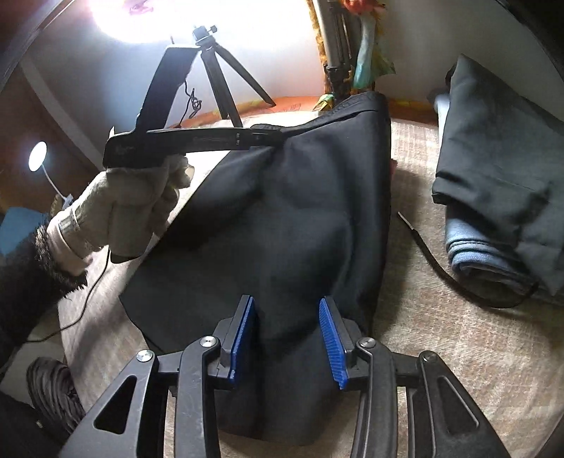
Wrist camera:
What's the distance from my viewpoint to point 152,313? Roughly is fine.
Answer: Roughly 5 inches from the viewpoint.
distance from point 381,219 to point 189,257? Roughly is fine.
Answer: The distance is about 5 inches.
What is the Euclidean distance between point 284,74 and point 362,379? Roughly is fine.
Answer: Just about 15 inches.
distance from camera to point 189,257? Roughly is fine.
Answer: 6 inches from the camera.
